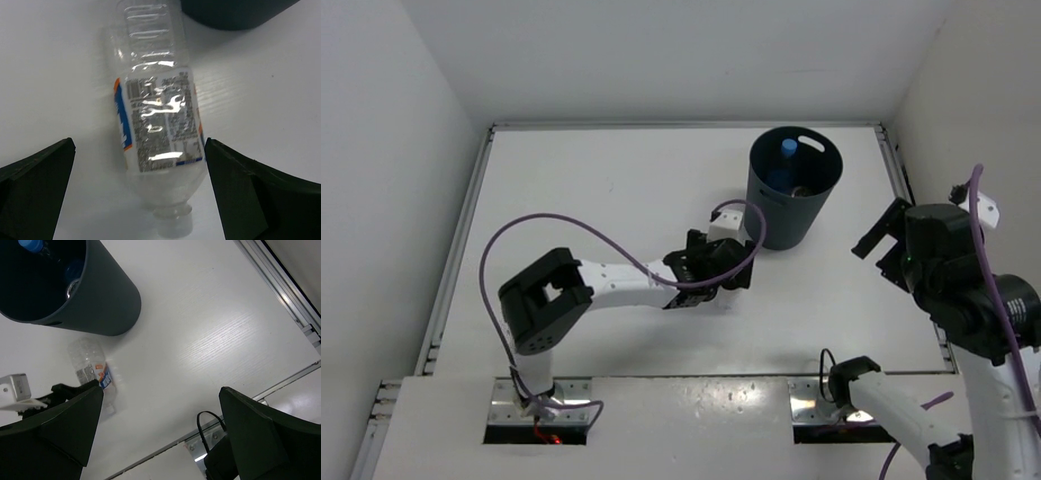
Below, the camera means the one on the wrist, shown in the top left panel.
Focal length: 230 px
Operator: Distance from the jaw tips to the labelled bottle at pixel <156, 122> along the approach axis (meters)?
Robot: 0.020
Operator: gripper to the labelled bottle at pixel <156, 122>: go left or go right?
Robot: right
